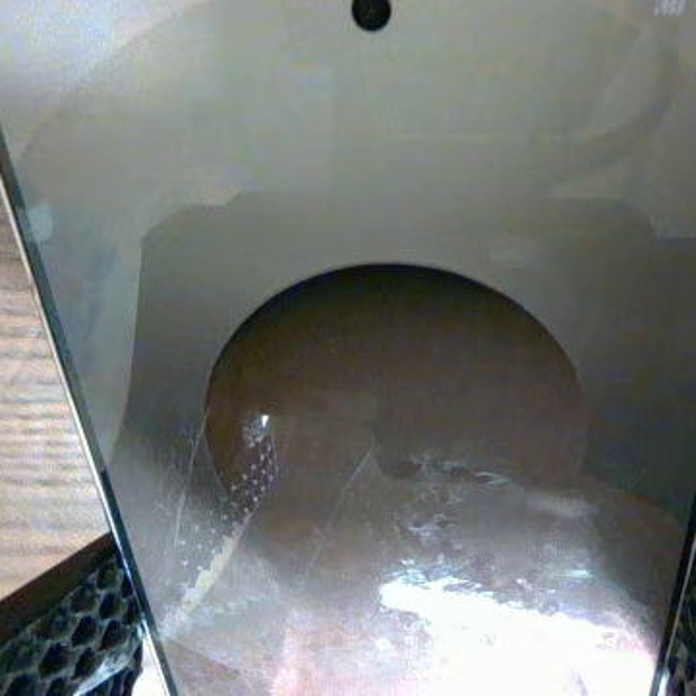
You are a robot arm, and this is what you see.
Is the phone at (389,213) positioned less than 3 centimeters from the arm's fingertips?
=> no
